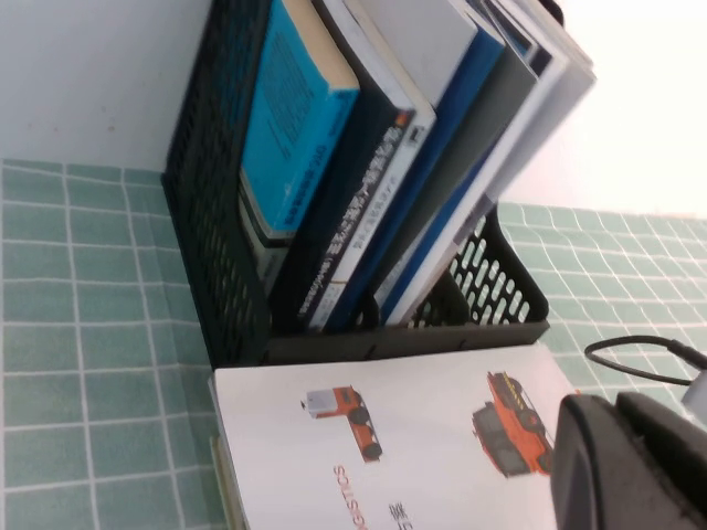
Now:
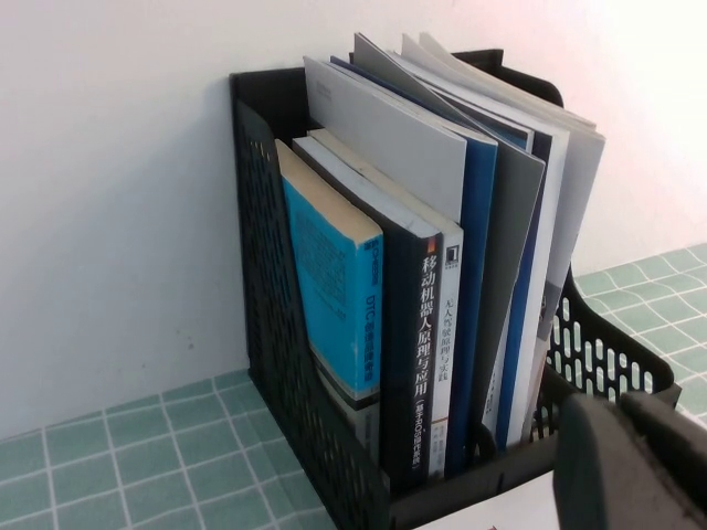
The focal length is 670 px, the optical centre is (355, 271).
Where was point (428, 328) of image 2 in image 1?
[364, 195]
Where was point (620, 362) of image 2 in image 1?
[506, 287]
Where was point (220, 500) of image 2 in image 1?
[100, 285]
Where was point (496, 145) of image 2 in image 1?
[503, 44]
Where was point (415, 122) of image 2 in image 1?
out of view
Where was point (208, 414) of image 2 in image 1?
[109, 201]
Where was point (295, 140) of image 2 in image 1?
out of view
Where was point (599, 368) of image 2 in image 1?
[486, 286]
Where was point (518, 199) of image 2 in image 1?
[498, 105]
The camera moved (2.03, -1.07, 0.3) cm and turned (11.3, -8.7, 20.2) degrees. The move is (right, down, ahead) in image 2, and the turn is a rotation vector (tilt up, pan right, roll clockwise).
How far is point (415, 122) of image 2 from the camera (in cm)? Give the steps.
Match in image 1: out of view, so can't triangulate
Depth: about 38.5 cm
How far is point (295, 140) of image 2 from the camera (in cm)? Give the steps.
Match in image 1: out of view, so can't triangulate
Depth: about 48.9 cm
